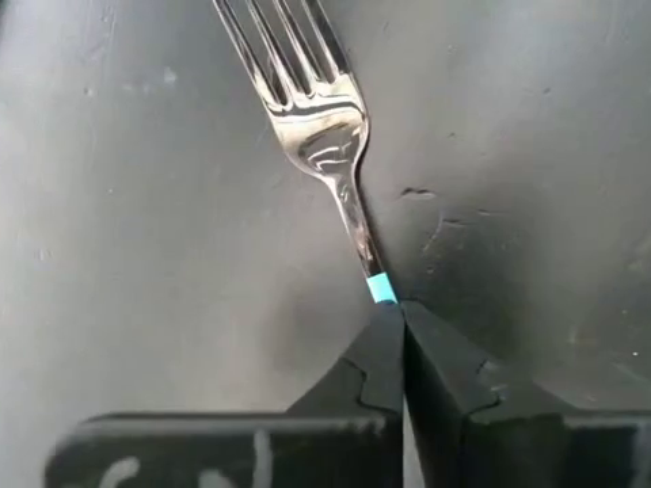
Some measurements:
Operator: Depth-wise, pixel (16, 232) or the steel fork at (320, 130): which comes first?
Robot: the steel fork at (320, 130)
